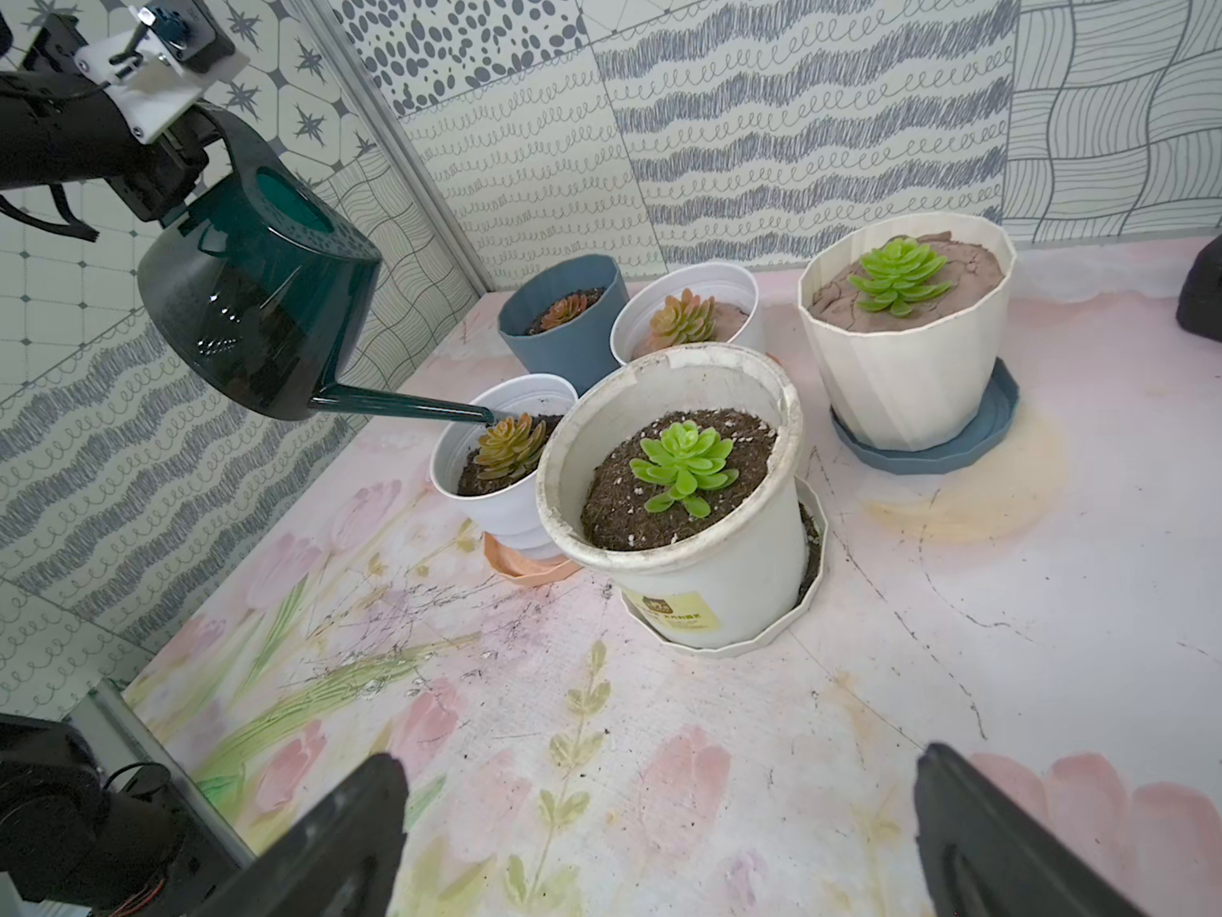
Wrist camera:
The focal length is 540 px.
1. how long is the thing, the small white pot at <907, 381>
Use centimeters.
16.4 cm
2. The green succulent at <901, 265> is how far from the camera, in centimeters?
36.6 cm
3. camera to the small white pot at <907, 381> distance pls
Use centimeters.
35.6 cm
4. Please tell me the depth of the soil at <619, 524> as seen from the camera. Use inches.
13.3 in
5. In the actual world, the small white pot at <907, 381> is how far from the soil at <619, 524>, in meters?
0.210 m
